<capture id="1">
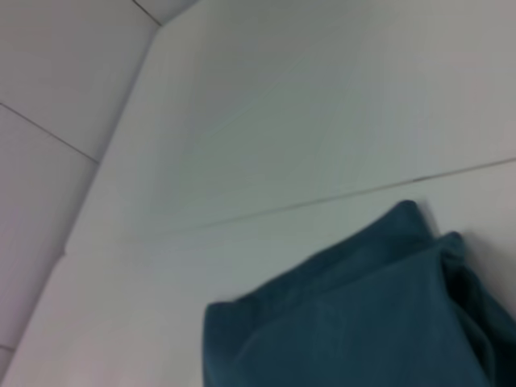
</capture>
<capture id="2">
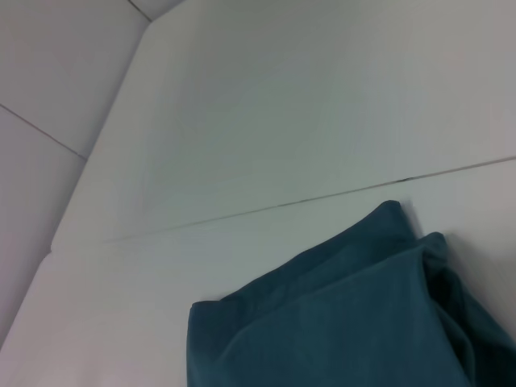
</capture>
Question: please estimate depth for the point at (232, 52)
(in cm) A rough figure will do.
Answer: Around 79cm

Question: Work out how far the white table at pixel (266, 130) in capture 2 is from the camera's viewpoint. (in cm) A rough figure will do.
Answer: Around 62cm

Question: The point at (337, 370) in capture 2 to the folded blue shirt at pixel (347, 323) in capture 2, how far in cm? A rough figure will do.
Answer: Around 4cm

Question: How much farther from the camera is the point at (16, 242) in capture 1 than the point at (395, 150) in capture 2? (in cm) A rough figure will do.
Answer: 39cm

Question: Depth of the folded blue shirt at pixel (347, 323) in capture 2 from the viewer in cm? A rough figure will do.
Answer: Around 40cm

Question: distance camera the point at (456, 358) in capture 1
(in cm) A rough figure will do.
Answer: Around 33cm

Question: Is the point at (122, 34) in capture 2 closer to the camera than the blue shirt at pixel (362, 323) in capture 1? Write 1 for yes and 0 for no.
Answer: 0

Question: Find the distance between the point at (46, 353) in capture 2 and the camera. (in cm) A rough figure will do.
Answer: Around 70cm

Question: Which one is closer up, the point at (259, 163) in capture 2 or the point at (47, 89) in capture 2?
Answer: The point at (259, 163) in capture 2

